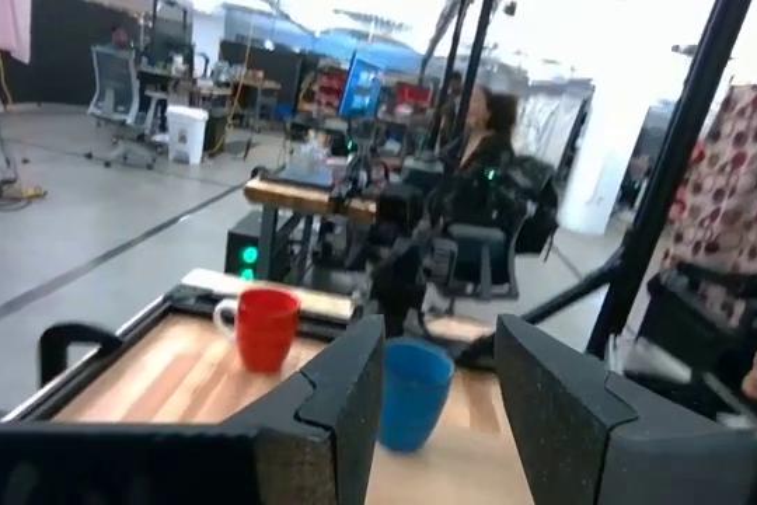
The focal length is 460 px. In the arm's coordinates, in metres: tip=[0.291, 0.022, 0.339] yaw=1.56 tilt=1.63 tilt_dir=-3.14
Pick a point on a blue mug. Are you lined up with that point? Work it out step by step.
Blue mug: pixel (419, 366)
Where the gripper would land if lowered vertically: below the picture
Gap right in the picture ≈ 0.042 m
Gap up in the picture ≈ 0.355 m
Picture right, in the arm's axes = (cos(yaw), sin(yaw)) = (cos(1.56), sin(1.56)) = (0.011, 1.000)
Picture up, in the arm's axes = (-sin(yaw), cos(yaw)) = (-1.000, 0.011)
Move = gap right × picture right + gap up × picture up = 0.042 × (0.011, 1.000) + 0.355 × (-1.000, 0.011) = (-0.355, 0.046) m
New position = tip + move = (0.291, 0.022) + (-0.355, 0.046) = (-0.064, 0.068) m
Length of the move = √((-0.355)² + 0.046²) = 0.358 m
Lined up (within 0.02 m)? 0.358 ≥ 0.02, so no
